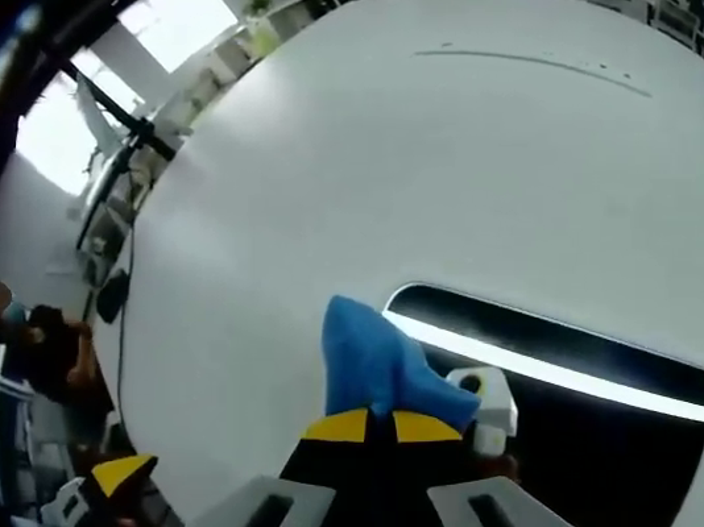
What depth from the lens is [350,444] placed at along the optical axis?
0.075 meters

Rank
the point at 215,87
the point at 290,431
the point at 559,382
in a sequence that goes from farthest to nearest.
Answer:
the point at 215,87 → the point at 290,431 → the point at 559,382

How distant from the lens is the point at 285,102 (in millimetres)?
335

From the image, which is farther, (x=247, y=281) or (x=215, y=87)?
(x=215, y=87)

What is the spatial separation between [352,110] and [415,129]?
8.6cm

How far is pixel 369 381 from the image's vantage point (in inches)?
4.26

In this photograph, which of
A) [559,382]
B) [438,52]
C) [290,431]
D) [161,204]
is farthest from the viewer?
[161,204]

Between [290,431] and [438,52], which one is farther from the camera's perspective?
[438,52]

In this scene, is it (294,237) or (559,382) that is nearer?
(559,382)

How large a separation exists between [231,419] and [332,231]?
15.7 cm

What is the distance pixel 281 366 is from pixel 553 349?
0.159 m

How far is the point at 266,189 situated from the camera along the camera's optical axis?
25.2 cm

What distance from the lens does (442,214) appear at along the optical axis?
166mm

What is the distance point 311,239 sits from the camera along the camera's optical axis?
0.200 m

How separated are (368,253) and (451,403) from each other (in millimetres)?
105

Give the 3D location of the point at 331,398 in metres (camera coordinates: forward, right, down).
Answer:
(0.113, -0.010, 0.060)

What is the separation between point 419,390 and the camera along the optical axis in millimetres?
102

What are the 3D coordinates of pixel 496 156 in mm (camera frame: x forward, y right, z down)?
(168, 101, -79)

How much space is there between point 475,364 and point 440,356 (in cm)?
1.8

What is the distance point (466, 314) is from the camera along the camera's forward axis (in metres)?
0.130

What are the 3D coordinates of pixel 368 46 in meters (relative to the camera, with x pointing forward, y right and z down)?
(0.339, 0.019, -0.343)

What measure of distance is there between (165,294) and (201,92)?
15.363ft

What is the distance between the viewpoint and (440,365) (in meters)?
0.125
